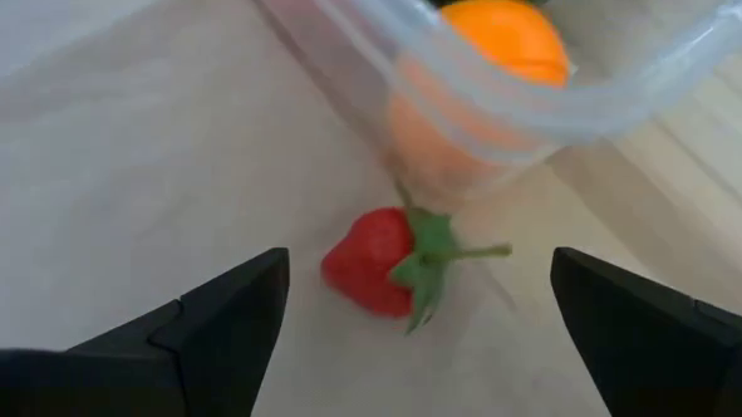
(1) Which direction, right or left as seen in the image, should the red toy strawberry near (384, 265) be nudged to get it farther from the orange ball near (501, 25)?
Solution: left
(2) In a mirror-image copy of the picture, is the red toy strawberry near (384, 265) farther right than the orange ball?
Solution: yes
